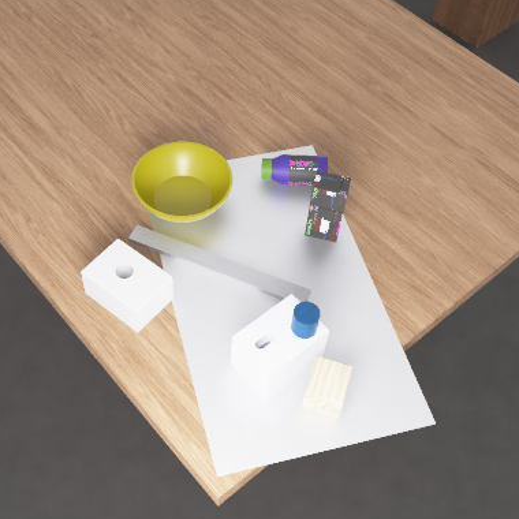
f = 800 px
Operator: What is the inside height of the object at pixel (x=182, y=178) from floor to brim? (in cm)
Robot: 4
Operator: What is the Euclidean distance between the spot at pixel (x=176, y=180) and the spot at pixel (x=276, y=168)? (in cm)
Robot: 15
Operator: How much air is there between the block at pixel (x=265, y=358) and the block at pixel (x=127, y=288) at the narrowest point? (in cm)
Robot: 12
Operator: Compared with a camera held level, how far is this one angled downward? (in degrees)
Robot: 55
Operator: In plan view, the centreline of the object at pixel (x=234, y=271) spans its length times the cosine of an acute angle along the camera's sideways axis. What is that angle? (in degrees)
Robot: 22
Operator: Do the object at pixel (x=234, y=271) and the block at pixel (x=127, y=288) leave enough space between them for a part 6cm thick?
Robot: no
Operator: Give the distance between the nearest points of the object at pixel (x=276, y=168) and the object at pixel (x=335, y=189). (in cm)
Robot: 5
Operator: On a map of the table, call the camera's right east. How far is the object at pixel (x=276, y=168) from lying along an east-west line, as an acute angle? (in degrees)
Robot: 0
